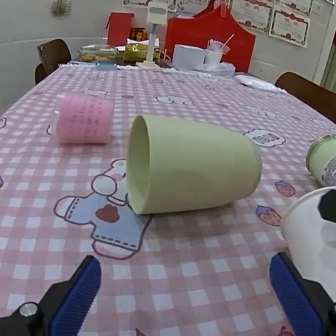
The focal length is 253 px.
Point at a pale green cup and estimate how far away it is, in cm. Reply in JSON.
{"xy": [191, 166], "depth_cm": 17.2}
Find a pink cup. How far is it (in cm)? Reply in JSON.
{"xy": [84, 118], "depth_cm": 25.4}
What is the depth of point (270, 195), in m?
0.267
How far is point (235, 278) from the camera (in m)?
0.172
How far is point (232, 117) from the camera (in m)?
0.463
